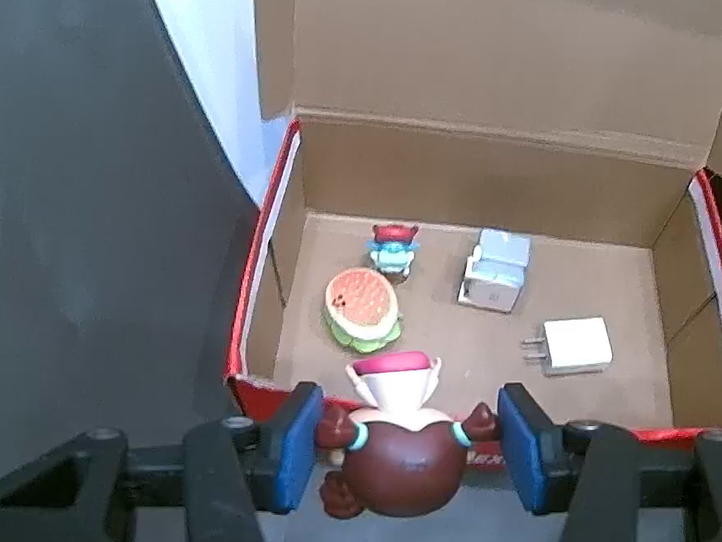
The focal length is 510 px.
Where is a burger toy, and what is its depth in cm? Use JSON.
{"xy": [363, 316], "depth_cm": 35.7}
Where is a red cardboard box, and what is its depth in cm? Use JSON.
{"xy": [509, 26], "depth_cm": 28.6}
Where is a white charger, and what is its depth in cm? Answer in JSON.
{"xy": [573, 346], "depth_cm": 35.0}
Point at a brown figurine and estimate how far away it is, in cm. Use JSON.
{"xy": [404, 453], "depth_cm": 12.1}
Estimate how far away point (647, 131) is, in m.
0.32
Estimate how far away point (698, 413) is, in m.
0.29
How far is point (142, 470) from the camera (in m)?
0.08
